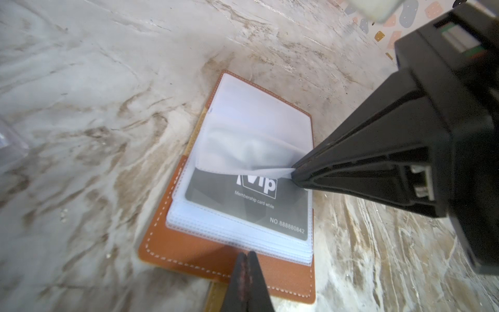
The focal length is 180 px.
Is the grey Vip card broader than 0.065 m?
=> nope
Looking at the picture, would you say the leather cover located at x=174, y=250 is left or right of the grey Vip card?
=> left
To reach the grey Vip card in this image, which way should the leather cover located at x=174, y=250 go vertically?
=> up
